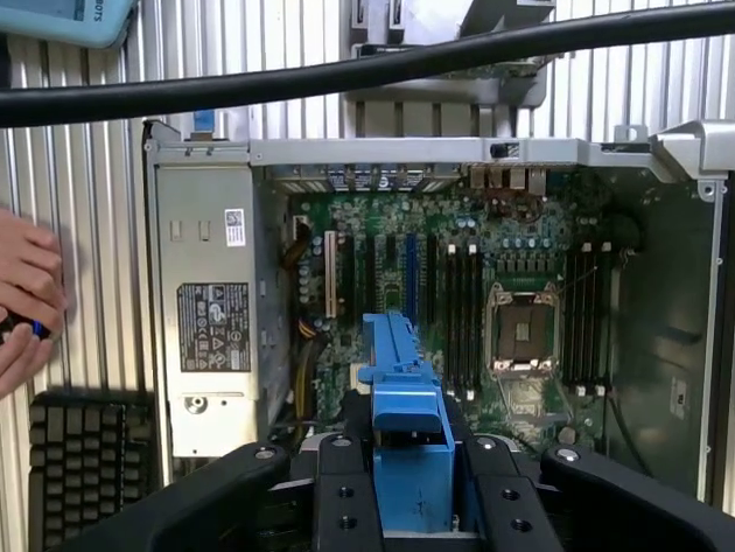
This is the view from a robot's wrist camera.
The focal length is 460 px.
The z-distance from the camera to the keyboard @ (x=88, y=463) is 46.9 centimeters.
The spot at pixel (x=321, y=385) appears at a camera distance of 48.1 centimeters.
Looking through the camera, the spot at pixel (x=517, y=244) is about 46.4 centimeters away.
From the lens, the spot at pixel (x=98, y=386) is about 49.9 centimeters away.
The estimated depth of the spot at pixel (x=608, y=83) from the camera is 47.8 centimeters.
